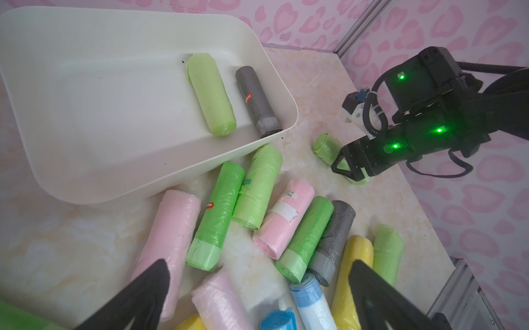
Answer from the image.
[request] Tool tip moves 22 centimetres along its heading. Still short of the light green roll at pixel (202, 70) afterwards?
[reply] yes
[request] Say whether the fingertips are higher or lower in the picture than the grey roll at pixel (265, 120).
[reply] lower
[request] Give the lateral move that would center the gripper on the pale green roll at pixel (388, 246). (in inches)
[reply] 10.1 inches to the right
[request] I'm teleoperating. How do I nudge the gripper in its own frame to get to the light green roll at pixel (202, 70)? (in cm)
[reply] 10.0 centimetres to the left, then 7.9 centimetres up, then 30.5 centimetres forward
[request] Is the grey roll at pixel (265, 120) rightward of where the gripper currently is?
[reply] yes
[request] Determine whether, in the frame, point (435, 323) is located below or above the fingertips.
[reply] below
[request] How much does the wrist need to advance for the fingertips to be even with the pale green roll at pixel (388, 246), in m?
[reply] 0.193 metres
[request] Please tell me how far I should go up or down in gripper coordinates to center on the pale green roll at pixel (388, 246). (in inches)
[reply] 8.4 inches down
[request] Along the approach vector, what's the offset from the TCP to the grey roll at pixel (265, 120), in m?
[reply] 0.289 metres
